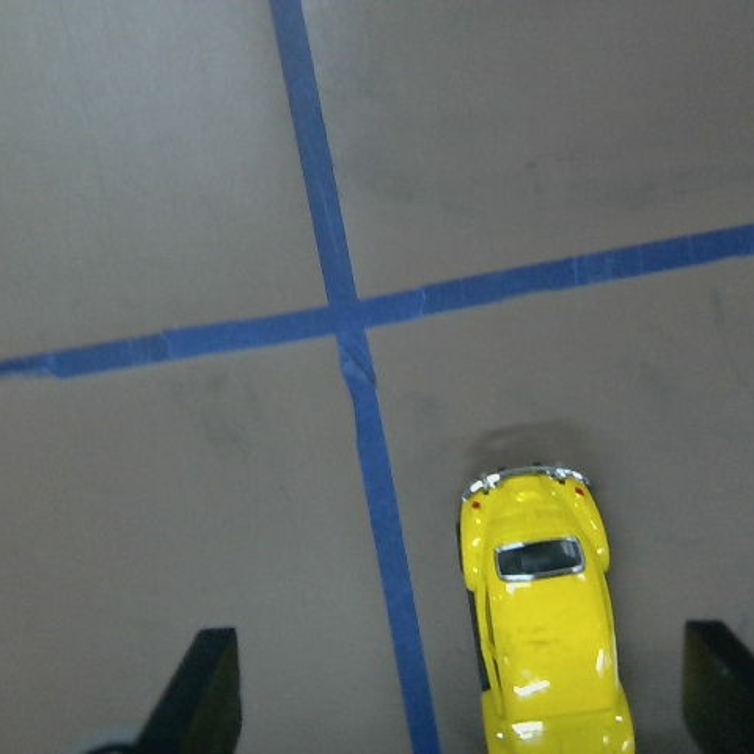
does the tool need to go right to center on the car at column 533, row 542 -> Yes.
